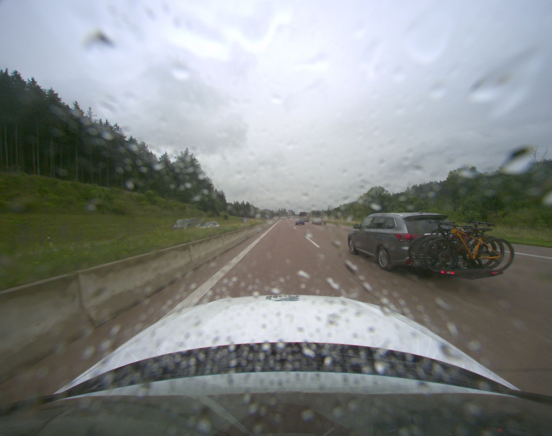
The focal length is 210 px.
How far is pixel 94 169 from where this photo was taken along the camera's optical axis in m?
62.8

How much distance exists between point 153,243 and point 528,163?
74627mm

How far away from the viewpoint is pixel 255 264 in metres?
6.84

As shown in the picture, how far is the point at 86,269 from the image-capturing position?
3.23 metres

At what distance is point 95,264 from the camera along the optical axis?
3431 millimetres

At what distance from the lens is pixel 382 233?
6.00 metres

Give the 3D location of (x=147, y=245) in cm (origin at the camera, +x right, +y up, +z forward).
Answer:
(-319, -69, 500)

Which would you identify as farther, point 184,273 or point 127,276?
point 184,273

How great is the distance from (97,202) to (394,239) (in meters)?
52.0

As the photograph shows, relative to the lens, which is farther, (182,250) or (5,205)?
(5,205)

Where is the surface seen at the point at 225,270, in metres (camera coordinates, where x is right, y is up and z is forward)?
(-1.63, -1.58, 6.20)

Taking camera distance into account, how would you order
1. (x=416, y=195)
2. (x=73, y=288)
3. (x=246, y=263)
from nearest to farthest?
(x=73, y=288) → (x=246, y=263) → (x=416, y=195)

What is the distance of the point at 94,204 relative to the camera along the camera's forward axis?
3904 cm

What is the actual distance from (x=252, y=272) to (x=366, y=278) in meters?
3.02

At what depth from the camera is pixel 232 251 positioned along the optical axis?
9.82m

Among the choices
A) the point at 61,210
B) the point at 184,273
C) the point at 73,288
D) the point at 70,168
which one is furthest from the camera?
the point at 70,168

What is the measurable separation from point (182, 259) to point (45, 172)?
70914 mm

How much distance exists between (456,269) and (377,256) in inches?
107

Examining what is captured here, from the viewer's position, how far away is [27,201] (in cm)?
2859

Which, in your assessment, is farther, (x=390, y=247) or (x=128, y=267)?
(x=390, y=247)

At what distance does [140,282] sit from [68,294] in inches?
56.7

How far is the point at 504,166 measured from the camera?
50097 millimetres

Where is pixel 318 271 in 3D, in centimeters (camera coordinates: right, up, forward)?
(107, -153, 580)
